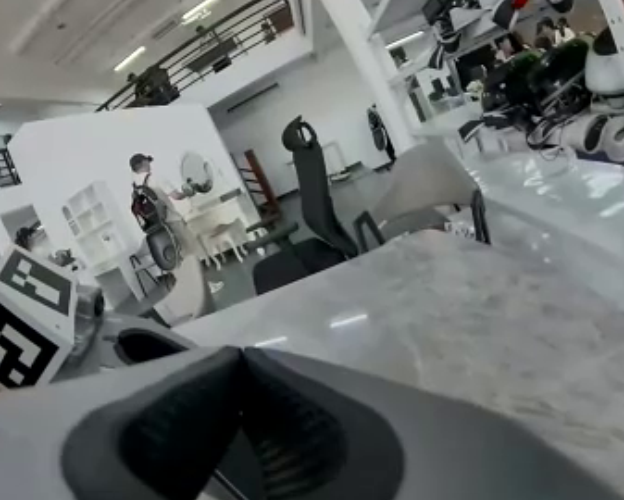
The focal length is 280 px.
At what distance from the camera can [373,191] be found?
4.13m

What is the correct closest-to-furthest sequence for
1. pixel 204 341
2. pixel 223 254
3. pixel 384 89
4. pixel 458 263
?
pixel 458 263, pixel 204 341, pixel 384 89, pixel 223 254

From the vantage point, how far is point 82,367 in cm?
15.0

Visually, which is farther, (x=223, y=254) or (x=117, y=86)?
(x=117, y=86)

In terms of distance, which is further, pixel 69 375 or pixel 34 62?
pixel 34 62

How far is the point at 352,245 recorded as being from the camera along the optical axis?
1553mm

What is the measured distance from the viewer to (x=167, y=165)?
331.7 cm

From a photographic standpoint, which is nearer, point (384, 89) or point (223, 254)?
point (384, 89)

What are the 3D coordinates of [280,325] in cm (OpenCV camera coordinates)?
(-5.9, 15.0, 55.5)

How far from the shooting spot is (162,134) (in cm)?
316.0

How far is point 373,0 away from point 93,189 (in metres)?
5.46

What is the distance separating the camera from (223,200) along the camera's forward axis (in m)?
3.17

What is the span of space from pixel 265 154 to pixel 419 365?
5.50 m

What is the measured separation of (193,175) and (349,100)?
136.49 inches

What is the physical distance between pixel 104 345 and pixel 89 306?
0.113ft

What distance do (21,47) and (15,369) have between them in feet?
25.95

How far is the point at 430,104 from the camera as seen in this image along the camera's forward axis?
692.2 cm

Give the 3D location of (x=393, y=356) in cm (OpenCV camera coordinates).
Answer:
(11.2, 14.3, 38.0)

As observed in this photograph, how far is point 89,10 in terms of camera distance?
3396 millimetres

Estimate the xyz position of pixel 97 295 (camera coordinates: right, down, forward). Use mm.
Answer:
(-170, 43, 184)

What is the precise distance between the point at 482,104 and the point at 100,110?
630.5 cm

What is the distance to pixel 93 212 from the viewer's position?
3383 mm

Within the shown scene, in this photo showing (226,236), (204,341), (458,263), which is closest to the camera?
(458,263)
